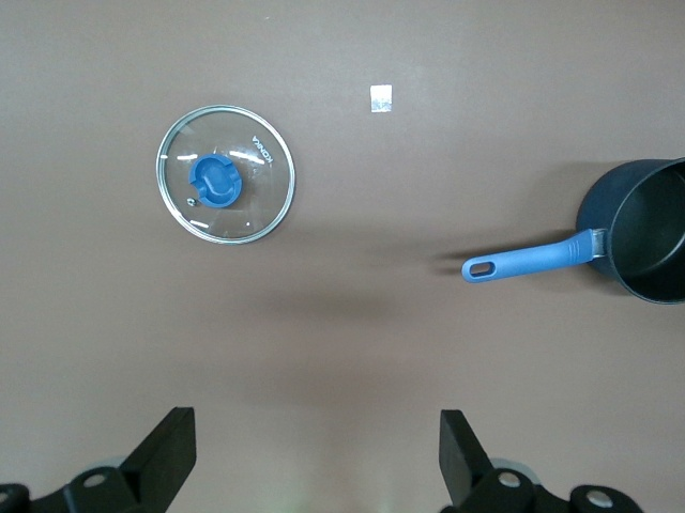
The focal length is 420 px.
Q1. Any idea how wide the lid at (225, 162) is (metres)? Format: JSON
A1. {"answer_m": 0.169}

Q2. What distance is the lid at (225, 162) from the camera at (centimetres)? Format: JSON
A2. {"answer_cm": 46.6}

